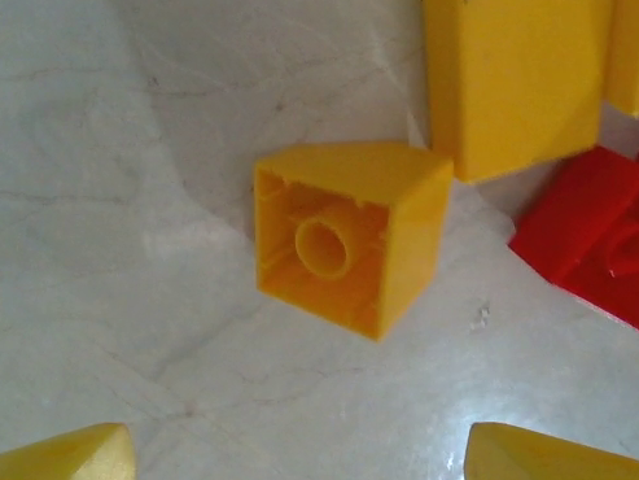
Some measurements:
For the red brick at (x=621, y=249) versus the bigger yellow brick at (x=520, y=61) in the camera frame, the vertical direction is down.
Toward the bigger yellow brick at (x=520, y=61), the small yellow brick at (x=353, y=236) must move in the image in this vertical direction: up.
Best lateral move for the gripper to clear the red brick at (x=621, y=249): left.
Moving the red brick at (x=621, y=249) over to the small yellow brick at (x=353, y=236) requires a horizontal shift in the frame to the left.
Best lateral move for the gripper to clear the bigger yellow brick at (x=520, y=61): left.
